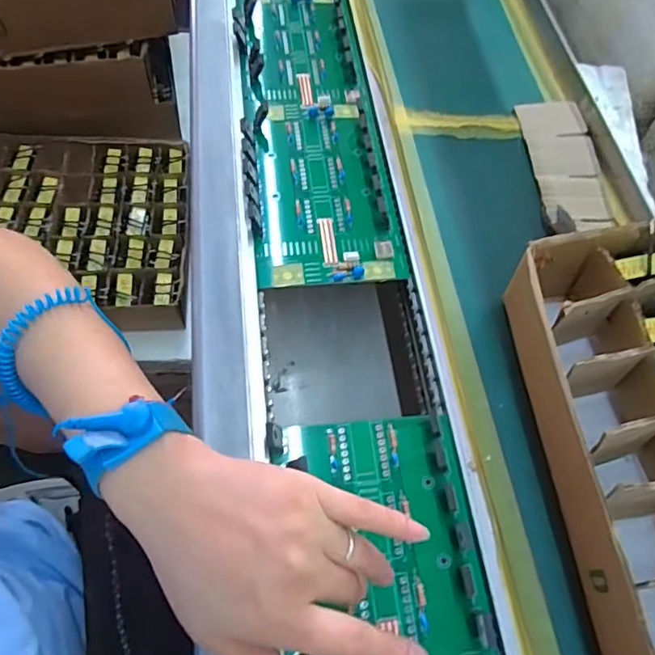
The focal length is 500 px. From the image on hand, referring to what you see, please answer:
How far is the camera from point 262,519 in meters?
0.23

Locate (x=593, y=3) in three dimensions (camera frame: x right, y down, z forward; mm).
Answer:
(337, -412, 635)

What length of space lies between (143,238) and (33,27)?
0.894ft

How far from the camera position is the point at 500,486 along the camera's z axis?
325 millimetres

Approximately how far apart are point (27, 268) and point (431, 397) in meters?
0.29

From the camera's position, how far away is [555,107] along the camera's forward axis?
0.50m

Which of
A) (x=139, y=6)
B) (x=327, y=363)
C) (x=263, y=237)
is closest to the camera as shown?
(x=263, y=237)

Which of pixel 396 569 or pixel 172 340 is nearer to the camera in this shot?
pixel 396 569

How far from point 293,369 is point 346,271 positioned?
0.12 m

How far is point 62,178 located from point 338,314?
404 millimetres

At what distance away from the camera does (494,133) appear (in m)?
0.47

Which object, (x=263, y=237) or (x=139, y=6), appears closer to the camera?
(x=263, y=237)

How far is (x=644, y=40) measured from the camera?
0.55 m

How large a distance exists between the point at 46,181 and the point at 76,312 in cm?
42.3

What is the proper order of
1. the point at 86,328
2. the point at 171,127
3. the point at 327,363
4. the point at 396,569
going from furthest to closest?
the point at 171,127 → the point at 327,363 → the point at 396,569 → the point at 86,328

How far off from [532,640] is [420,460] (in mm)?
115

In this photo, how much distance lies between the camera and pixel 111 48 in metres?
0.61

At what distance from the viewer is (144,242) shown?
59.0 centimetres

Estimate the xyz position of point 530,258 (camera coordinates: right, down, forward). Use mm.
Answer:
(130, -45, 326)

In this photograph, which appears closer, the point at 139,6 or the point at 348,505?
the point at 348,505

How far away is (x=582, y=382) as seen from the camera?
317mm

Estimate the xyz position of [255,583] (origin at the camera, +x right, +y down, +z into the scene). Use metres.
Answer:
(-0.031, 0.110, 0.221)
